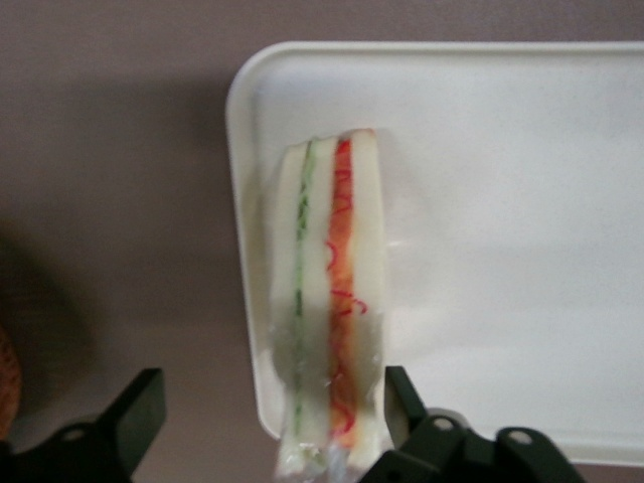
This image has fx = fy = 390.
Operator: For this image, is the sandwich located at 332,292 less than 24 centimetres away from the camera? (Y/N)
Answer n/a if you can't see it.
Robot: Y
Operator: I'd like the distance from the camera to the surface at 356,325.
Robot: It's 15.1 centimetres away.
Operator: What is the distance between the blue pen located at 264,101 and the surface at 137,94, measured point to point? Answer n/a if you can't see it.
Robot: n/a
